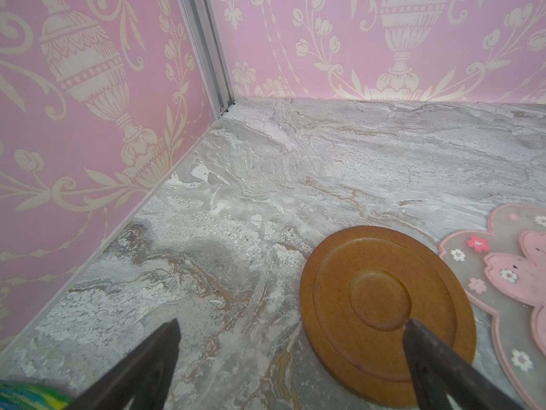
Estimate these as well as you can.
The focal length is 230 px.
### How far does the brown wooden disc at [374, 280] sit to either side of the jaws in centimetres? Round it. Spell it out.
six centimetres to the right

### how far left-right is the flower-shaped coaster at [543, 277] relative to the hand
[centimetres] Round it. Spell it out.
eighteen centimetres to the right

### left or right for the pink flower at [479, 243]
right

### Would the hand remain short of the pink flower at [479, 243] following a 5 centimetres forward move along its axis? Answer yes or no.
yes

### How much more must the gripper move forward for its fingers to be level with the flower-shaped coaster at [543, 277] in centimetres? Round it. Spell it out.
six centimetres

